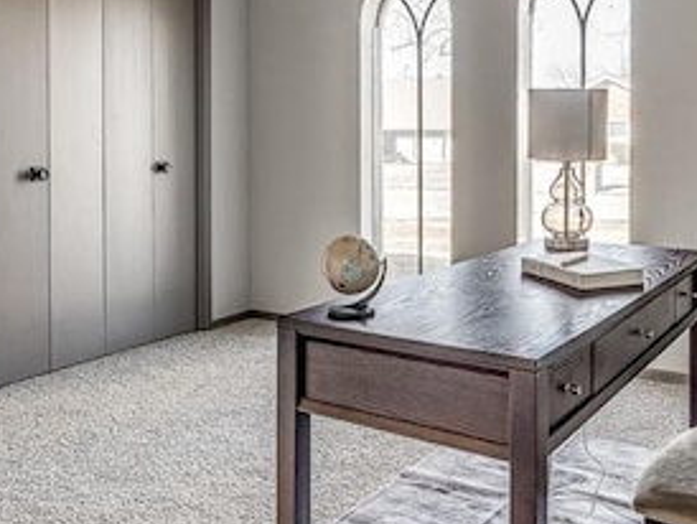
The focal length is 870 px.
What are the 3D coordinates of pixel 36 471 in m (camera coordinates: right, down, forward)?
(-1.06, 0.70, 3.11)

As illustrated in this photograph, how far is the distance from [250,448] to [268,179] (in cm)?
225

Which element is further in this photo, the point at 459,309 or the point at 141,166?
the point at 141,166

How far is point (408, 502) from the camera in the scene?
2.79 meters

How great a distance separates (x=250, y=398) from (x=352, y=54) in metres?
2.00

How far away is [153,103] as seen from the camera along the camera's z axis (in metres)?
4.65

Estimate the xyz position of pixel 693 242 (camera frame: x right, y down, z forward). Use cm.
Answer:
(152, -9, 381)

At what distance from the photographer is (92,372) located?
14.1 feet

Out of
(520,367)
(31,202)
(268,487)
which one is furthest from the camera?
(31,202)

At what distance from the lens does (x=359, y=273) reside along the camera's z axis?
1.71m

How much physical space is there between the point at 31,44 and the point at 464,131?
2132 millimetres

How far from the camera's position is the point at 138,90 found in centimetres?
455

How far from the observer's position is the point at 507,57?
13.8ft

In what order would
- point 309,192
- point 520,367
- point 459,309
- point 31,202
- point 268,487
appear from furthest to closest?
point 309,192 → point 31,202 → point 268,487 → point 459,309 → point 520,367

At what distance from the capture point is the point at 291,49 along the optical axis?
499 centimetres

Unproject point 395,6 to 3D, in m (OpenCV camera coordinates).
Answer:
(0.26, -1.44, 4.73)

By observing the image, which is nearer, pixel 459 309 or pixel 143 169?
pixel 459 309

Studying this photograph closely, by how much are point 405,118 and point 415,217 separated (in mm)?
556

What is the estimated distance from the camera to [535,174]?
4.36 m

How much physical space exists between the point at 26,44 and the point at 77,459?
1908mm

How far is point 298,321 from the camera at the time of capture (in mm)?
1665

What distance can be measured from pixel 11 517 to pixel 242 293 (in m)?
2.69

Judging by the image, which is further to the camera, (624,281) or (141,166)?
(141,166)
